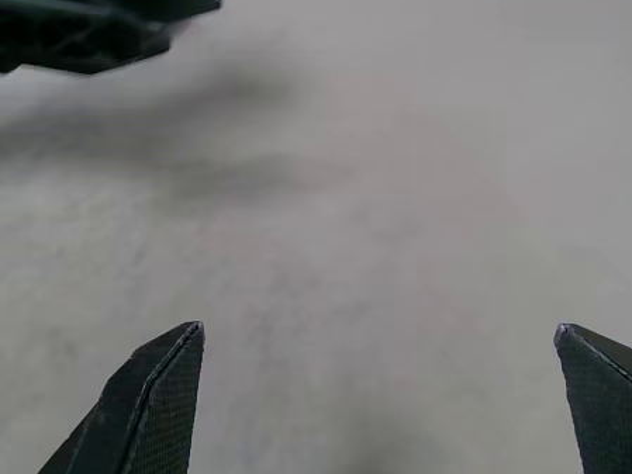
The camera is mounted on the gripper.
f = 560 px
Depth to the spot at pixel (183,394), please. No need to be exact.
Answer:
The camera is 91 millimetres from the spot at pixel (183,394).
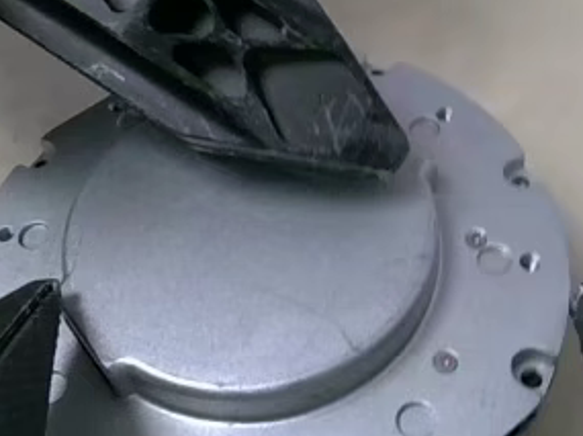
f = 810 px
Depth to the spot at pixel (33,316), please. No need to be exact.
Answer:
The camera is 89 millimetres from the spot at pixel (33,316).
